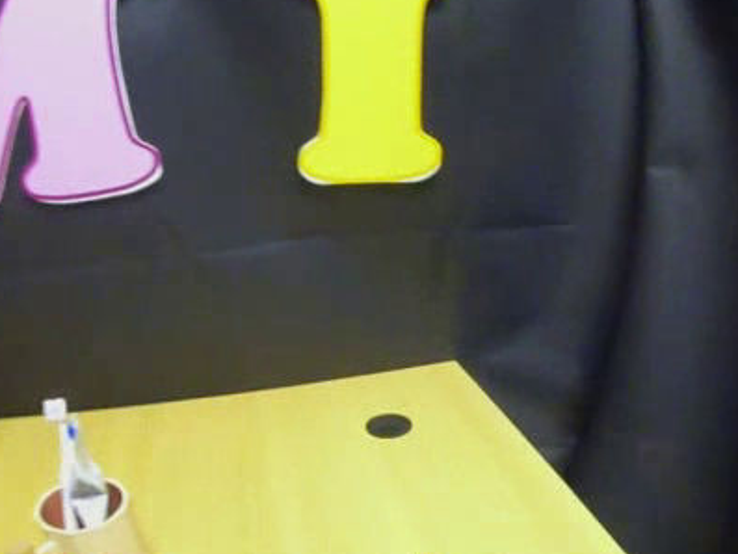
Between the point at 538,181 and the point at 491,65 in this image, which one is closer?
the point at 491,65

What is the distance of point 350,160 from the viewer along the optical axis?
658 mm

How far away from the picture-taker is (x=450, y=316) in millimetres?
787

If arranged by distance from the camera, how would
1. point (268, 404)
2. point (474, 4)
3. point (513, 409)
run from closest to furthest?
point (474, 4), point (268, 404), point (513, 409)

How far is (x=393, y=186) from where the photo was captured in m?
0.686

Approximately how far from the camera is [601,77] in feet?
2.319

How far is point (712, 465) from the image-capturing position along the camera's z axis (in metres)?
0.633

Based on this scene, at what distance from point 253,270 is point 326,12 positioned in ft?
1.120

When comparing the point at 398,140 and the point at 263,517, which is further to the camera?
the point at 398,140

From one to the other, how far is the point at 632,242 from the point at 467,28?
36.6cm

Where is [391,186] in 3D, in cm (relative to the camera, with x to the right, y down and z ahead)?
(2.8, -11.8, 68.5)

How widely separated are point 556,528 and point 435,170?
45.4cm

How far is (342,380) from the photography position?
789 millimetres

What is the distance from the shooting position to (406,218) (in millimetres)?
707

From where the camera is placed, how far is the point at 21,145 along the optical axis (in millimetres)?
529

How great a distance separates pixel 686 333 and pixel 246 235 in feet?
1.796

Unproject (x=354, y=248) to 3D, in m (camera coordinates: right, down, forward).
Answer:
(-0.017, -0.038, 0.704)

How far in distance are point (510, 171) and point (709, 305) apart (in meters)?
0.307

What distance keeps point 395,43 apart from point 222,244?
12.69 inches

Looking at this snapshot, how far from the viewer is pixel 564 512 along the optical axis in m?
0.494

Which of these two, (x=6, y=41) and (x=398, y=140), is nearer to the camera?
(x=6, y=41)

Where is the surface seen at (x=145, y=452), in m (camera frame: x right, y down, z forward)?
(-0.249, 0.228, 0.620)

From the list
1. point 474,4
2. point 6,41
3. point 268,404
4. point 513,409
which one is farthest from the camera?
point 513,409
